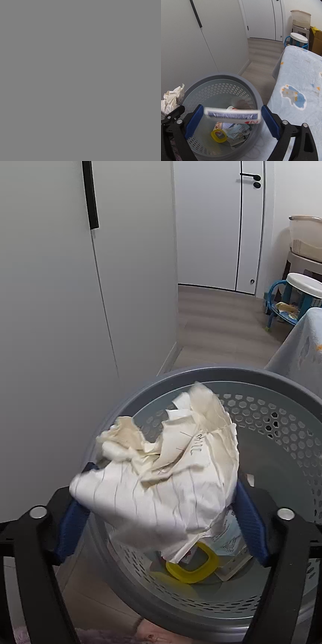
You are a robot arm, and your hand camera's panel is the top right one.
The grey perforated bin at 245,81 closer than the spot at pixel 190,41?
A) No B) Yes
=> B
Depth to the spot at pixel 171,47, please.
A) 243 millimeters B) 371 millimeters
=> A
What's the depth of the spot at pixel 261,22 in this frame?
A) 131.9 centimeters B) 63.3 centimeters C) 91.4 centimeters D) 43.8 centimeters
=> A
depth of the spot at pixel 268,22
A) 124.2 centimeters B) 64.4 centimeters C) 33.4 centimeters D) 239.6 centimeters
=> A
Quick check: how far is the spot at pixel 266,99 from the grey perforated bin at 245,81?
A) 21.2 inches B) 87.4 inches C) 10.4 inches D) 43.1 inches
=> A
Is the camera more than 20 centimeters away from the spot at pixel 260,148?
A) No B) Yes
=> A
